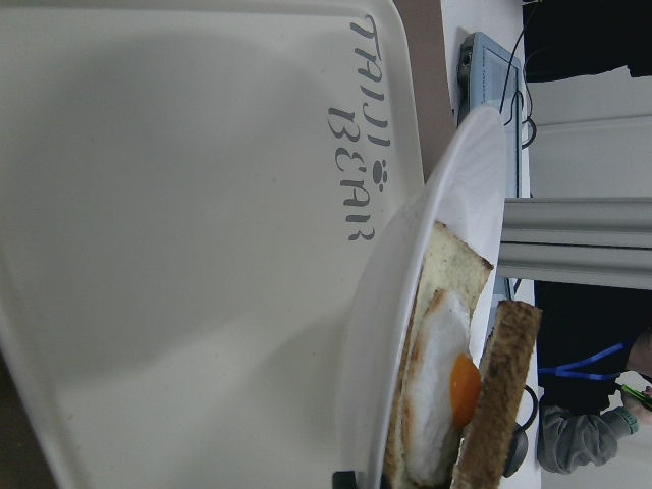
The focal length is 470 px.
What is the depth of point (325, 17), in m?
0.251
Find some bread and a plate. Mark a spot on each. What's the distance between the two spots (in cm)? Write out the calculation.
Bread: at (504, 409), depth ≈ 13.9 cm
Plate: at (408, 307), depth ≈ 14.9 cm
Gap across the image ≈ 3.9 cm
Depth gap = 14.9 - 13.9 = 1.0 cm
Total distance = √(gap across the image² + depth gap²) = √(3.9² + 1.0²) = 4.0 cm
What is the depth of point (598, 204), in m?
0.357
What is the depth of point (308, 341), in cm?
25.0
